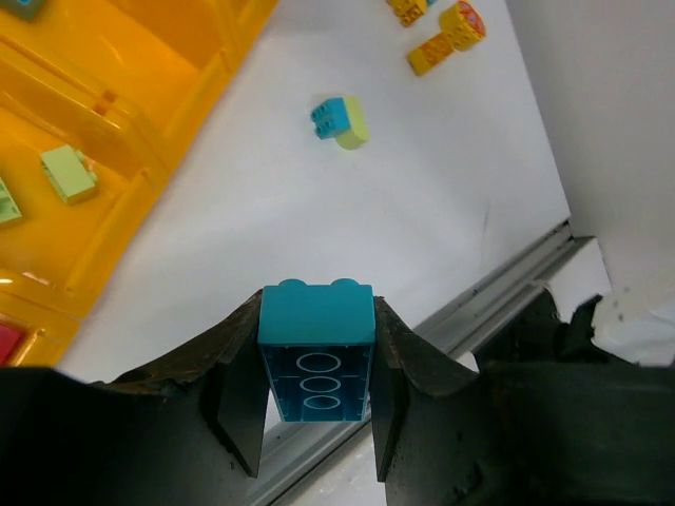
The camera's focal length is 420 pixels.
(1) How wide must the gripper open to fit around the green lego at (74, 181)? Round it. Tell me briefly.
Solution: Roughly 2 cm.
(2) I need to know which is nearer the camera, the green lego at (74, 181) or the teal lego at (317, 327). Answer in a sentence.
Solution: Pretty sure it's the teal lego.
